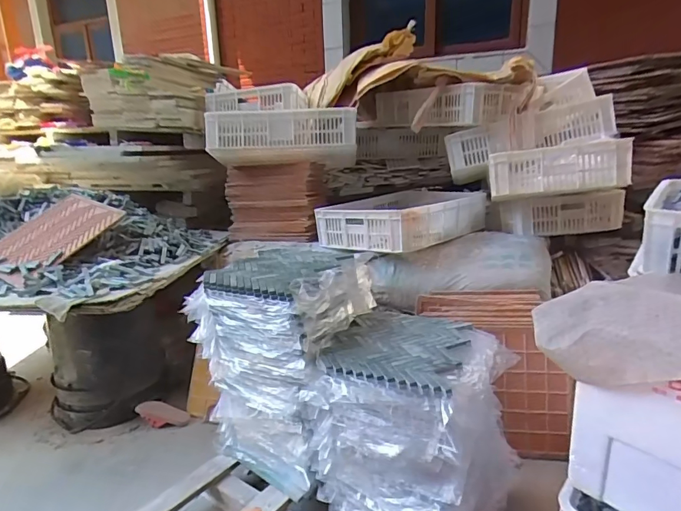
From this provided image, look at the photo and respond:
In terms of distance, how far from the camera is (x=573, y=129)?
1461mm

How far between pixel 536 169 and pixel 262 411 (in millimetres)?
1069

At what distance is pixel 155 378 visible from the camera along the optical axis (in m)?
1.257

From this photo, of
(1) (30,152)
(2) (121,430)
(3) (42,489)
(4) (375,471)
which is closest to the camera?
(4) (375,471)

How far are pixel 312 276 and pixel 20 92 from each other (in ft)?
4.460

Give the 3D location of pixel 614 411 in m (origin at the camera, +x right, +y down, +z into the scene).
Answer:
(0.384, 0.220, 0.620)

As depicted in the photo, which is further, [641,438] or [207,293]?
[207,293]

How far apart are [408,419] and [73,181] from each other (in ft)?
4.963

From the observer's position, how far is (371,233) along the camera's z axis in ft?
4.523

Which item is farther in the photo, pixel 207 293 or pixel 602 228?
pixel 602 228

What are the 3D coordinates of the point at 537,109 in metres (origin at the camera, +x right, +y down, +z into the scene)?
(0.664, -0.493, 1.488)

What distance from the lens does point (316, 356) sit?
0.804 meters

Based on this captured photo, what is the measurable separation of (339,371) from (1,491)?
868 millimetres

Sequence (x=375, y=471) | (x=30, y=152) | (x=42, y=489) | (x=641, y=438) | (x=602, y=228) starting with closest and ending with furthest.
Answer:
(x=641, y=438) → (x=375, y=471) → (x=42, y=489) → (x=30, y=152) → (x=602, y=228)

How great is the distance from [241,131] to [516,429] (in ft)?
3.847

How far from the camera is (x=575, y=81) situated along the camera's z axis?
1.471 m

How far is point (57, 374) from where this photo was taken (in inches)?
46.93

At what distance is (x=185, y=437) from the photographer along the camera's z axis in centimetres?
118.7

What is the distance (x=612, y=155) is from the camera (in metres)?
1.247

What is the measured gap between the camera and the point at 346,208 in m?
1.493

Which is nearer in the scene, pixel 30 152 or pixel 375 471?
pixel 375 471

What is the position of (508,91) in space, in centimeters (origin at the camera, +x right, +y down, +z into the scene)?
(59.4, -58.1, 156.5)

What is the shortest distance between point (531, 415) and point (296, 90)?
48.08 inches
